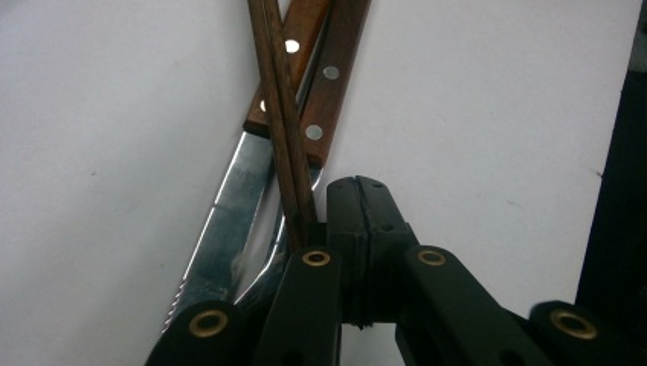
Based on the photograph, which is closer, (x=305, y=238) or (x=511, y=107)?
(x=305, y=238)

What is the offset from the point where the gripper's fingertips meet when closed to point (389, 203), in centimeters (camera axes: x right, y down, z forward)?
(0.8, -0.2, -2.5)

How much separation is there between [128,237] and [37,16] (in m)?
0.100

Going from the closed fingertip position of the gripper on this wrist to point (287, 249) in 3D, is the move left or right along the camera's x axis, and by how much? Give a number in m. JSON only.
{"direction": "left", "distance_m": 0.020}

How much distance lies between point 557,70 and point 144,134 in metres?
0.182

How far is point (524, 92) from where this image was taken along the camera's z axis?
0.147 metres

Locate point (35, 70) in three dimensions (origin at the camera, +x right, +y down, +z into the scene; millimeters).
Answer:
(-107, -41, 122)

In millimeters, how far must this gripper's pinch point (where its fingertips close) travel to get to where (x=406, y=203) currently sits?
22

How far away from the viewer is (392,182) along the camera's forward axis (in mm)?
124

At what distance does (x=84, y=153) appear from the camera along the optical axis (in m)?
0.113

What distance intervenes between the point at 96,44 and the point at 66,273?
0.087 metres

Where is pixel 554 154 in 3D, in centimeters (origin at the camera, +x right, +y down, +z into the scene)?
(9.7, -1.2, 13.8)

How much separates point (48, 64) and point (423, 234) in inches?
6.00

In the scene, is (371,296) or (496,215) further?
(496,215)

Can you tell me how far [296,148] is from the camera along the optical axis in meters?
0.113

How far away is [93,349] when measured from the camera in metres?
0.094

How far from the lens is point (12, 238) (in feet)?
0.334

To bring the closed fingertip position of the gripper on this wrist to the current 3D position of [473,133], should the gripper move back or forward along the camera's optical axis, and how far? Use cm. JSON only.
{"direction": "forward", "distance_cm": 2.3}

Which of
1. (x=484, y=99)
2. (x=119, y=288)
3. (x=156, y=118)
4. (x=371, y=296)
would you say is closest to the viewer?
(x=371, y=296)

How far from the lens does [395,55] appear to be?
145mm

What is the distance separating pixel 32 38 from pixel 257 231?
0.116m

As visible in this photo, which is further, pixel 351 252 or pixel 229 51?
pixel 229 51

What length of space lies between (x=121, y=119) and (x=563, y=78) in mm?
190

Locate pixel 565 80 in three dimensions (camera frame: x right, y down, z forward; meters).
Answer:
(0.113, -0.048, 0.153)

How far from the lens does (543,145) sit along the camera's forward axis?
13.9cm

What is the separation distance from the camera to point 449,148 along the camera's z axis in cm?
13.2

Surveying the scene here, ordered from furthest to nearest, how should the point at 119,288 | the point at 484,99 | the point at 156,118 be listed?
1. the point at 484,99
2. the point at 156,118
3. the point at 119,288
